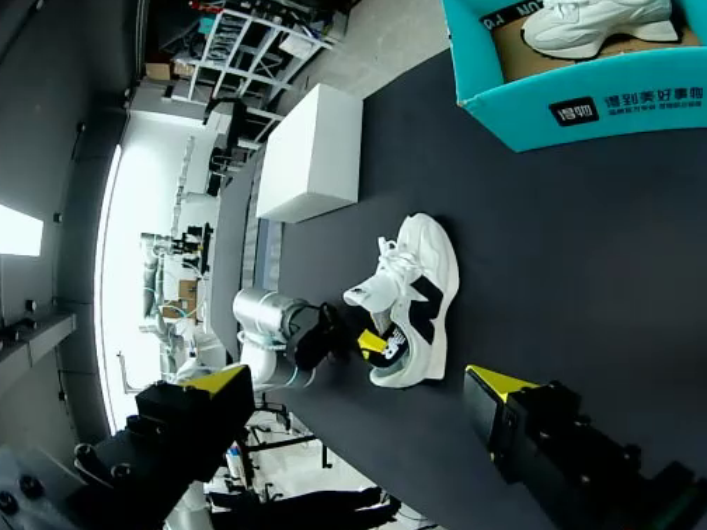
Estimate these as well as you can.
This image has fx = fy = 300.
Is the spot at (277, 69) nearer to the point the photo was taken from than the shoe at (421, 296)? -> Nope
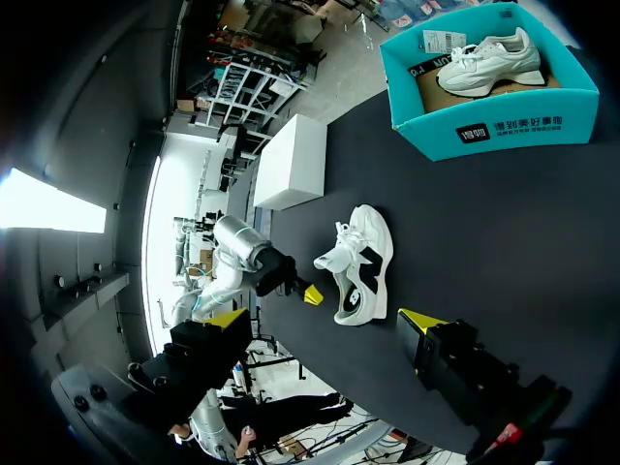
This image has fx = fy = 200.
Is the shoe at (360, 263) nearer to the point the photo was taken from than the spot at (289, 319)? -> Yep
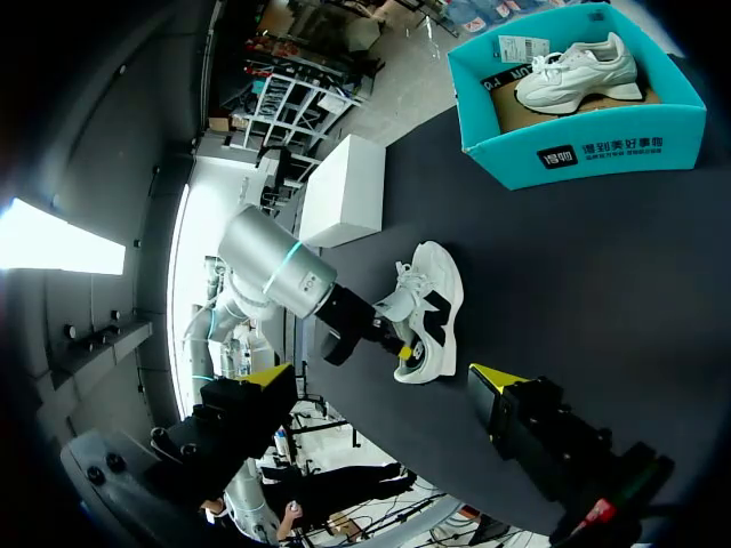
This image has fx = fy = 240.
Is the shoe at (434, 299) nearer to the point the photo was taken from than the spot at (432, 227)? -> Yep
